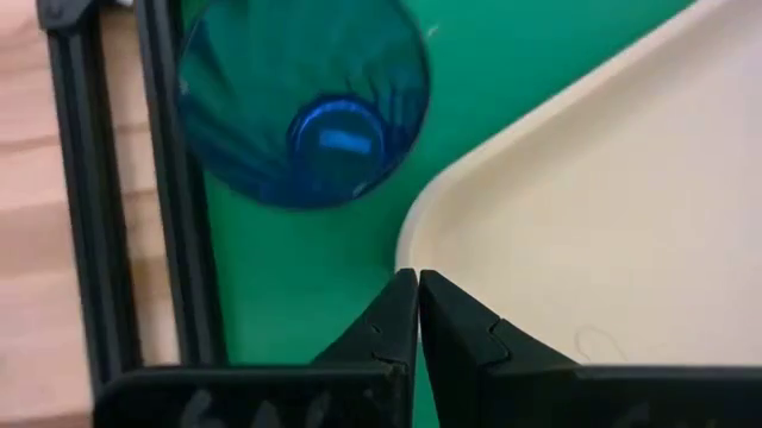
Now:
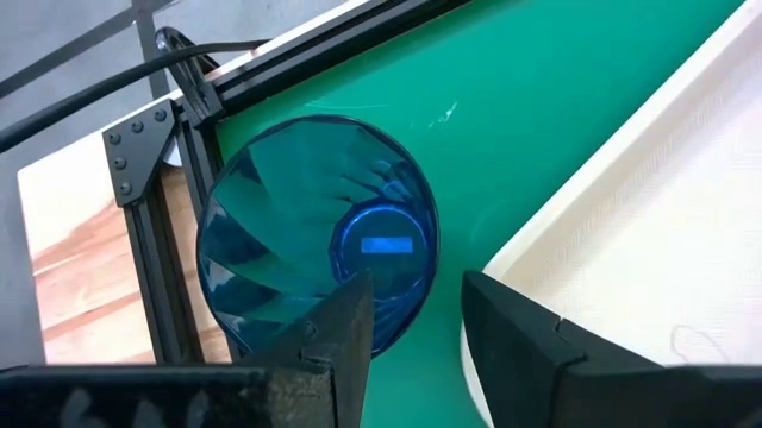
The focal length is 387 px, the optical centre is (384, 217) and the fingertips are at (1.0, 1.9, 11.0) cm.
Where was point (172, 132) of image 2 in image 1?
out of view
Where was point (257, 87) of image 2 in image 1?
out of view
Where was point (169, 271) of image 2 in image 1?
[97, 122]
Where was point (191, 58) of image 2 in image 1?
out of view
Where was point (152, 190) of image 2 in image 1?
[88, 24]
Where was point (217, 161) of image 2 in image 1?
[175, 18]
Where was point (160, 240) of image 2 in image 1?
[91, 85]
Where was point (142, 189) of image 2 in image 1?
[76, 17]
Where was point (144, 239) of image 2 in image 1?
[72, 78]
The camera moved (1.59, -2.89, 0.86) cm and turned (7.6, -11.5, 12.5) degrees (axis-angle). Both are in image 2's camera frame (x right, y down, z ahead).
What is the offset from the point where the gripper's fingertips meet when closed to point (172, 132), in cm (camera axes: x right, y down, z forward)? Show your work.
Same point in image 1: out of view, so can't triangulate
Depth ≈ 26.1 cm
Right of the camera ≈ -14.5 cm
Down from the camera ≈ -5.8 cm
From the fingertips = (right, down, depth) - fingertips = (-14.5, -5.8, 26.1) - (1.0, 1.9, 11.0) = (-15.5, -7.7, 15.1) cm
Between the fingers? no
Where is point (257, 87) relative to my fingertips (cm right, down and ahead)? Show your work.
Same point in image 1: out of view, so can't triangulate
Depth ≈ 26.0 cm
Right of the camera = (x - centre x) · depth / focal length = (257 - 384) · 26.0 / 387 = -8.5 cm
Down from the camera = (y - centre y) · depth / focal length = (87 - 217) · 26.0 / 387 = -8.7 cm
From the fingertips = (right, down, depth) - fingertips = (-8.5, -8.7, 26.0) - (1.0, 1.9, 11.0) = (-9.5, -10.6, 15.0) cm
Between the fingers? no
